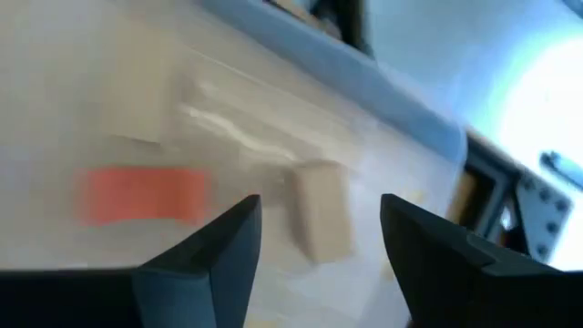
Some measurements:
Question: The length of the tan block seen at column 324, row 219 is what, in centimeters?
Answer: approx. 6.4 centimetres

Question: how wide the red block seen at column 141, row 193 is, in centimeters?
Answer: approx. 3.0 centimetres

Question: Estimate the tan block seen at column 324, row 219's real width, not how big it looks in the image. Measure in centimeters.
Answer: approx. 3.4 centimetres

